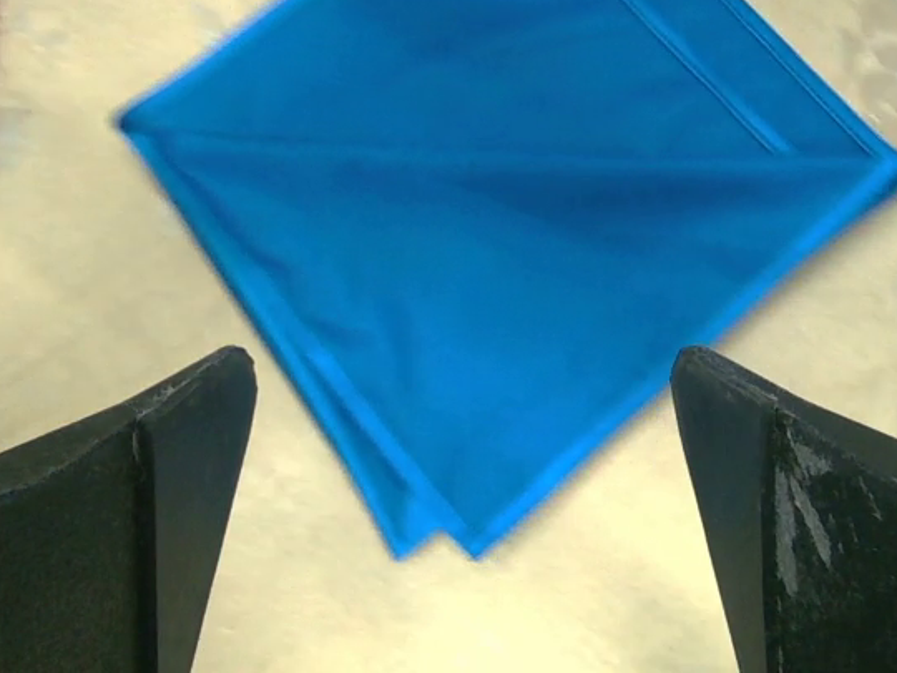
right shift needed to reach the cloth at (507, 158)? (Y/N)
Y
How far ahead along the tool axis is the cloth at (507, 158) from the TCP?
approx. 15.9 cm
